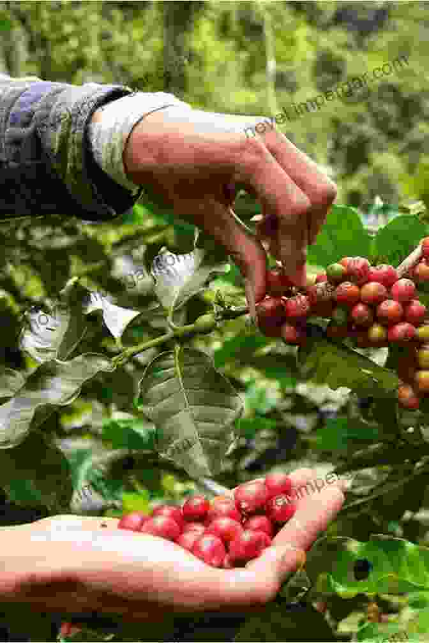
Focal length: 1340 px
Looking at the picture, what's the actual width of the ripe red cherry at 270,316 in centimetres?
1.3
What distance separates the ripe red cherry at 270,316 from the pile of cherries in palm at 223,520 in centimetres?
9.5
Longest visible extent of the pile of cherries in palm at 223,520 in centimetres?
7.7
What's the z-distance of the coffee cherry at 161,528 from the camera in centimetres?
58.1
Give me the depth of the coffee plant leaf at 189,409. Answer in centimetres.
60.9
Distance from the coffee cherry at 161,528 to the red coffee cherry at 249,545 in centimetres?
4.5
